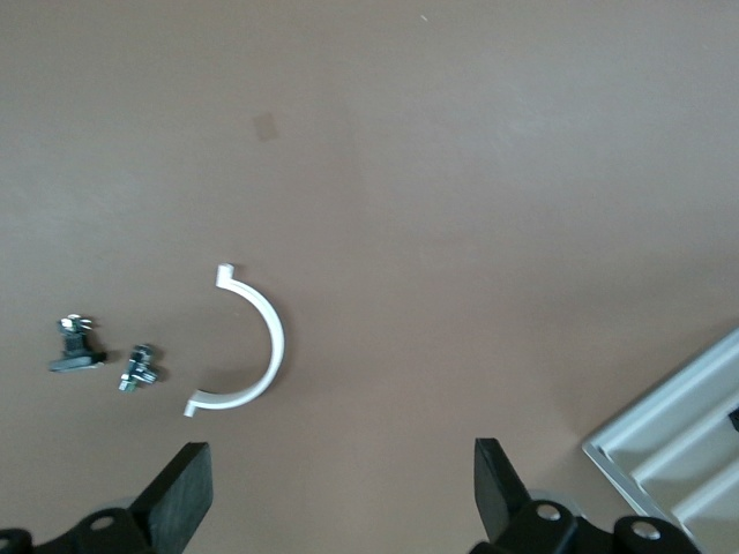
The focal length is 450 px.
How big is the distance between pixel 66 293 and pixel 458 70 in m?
0.535

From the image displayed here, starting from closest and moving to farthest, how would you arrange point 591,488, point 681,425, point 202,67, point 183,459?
1. point 183,459
2. point 202,67
3. point 681,425
4. point 591,488

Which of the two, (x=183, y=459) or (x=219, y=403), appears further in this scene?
(x=219, y=403)

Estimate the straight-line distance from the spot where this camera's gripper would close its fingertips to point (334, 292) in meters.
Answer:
0.387

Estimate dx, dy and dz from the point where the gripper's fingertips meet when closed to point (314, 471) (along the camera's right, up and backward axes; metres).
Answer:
(-0.066, -0.186, -0.420)

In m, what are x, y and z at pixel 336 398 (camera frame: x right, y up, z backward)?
(-0.046, -0.148, -0.569)

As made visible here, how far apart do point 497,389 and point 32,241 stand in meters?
0.594

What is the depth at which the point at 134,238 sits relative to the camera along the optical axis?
0.530 m

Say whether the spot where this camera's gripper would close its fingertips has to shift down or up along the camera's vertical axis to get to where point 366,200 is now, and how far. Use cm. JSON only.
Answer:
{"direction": "up", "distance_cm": 15.9}

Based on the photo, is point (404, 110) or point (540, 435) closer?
point (404, 110)

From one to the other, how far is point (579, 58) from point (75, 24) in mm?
564

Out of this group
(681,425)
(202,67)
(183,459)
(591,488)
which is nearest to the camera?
(183,459)

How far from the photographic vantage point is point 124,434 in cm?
57.0

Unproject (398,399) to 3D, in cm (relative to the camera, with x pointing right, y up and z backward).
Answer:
(3.3, -15.0, -57.1)

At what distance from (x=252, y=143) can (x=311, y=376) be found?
11.41 inches

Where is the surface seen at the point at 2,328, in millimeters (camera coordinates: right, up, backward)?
(-453, -57, -543)

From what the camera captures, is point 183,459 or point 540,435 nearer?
point 183,459

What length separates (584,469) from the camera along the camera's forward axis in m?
0.591

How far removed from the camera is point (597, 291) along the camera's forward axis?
1.811ft

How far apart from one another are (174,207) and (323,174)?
180 millimetres

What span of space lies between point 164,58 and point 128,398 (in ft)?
1.349

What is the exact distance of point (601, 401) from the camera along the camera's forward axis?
57.6cm

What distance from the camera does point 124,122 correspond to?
50.8 cm

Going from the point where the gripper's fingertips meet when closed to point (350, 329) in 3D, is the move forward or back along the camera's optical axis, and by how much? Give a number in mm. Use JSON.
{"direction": "forward", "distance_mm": 390}

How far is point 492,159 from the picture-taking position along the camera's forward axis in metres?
0.523

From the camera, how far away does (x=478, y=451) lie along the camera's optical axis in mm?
145

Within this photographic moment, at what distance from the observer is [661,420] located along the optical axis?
1.811ft
